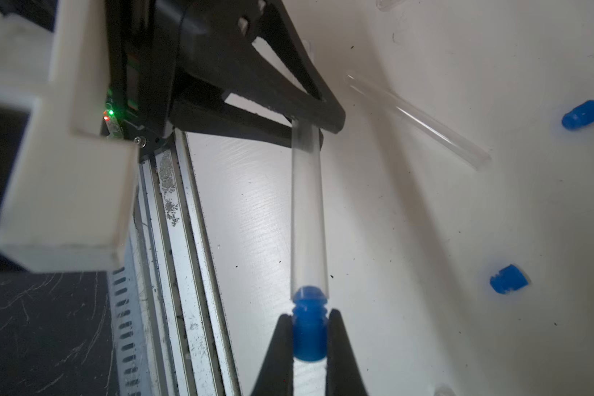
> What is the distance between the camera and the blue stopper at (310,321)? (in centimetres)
That's 9 centimetres.
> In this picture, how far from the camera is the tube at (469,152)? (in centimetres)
Somewhere near 22 centimetres.
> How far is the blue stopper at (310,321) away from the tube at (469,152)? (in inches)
About 8 inches, straight-line.
